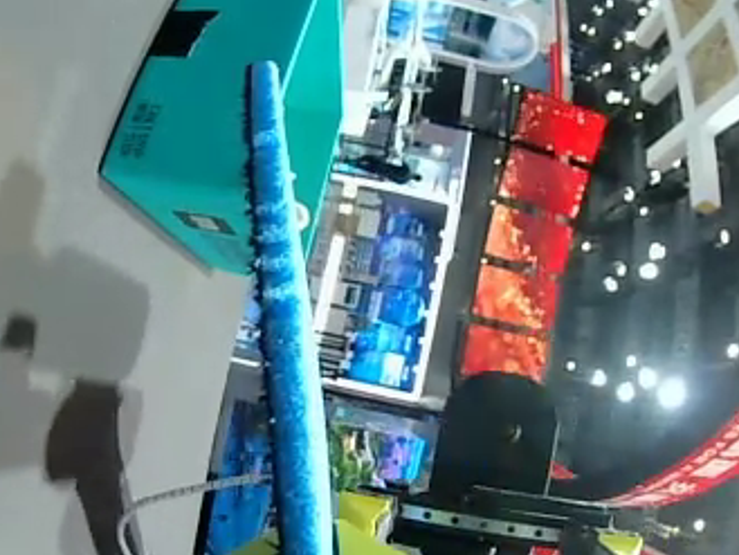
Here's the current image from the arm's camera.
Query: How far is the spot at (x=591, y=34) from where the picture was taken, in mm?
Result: around 6988mm
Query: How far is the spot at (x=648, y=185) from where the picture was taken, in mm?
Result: around 6026mm
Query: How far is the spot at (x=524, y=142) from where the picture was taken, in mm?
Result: around 6865mm
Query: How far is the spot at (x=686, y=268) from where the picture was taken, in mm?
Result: around 5057mm
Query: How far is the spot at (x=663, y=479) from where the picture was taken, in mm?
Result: around 3926mm
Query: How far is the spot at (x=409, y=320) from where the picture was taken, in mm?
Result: around 6731mm
